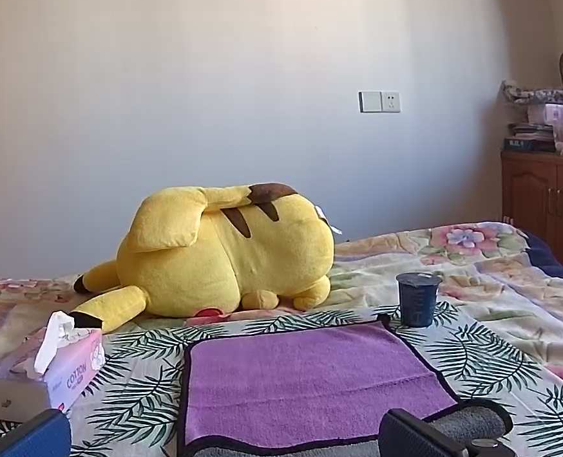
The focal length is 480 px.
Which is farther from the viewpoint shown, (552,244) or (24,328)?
(552,244)

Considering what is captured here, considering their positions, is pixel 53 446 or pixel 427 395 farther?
pixel 427 395

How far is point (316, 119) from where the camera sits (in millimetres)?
1833

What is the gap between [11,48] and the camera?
1.58 m

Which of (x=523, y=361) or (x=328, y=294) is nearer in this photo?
(x=523, y=361)

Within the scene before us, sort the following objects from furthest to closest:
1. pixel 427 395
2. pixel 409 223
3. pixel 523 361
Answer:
pixel 409 223, pixel 523 361, pixel 427 395

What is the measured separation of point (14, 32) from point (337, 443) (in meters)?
1.88

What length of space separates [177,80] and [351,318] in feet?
4.33

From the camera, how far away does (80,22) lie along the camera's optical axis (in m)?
1.61

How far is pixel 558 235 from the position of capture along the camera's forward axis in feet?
5.36

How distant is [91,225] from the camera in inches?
69.00

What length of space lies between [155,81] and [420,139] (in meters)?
1.07

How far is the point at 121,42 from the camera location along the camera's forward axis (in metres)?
1.66

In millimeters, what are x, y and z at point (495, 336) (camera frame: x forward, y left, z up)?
(606, -300, -139)

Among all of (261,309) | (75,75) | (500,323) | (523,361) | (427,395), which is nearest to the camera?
(427,395)

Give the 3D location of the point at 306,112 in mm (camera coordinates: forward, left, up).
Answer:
(1822, -103, 449)

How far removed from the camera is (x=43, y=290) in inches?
37.25

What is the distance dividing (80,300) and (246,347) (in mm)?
451

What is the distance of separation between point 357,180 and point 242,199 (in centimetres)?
112.8

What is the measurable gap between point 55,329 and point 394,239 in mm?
861

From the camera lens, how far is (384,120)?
6.154ft

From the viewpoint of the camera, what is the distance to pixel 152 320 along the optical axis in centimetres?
75.6

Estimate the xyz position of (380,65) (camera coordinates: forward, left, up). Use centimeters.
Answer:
(183.6, -40.5, 66.5)
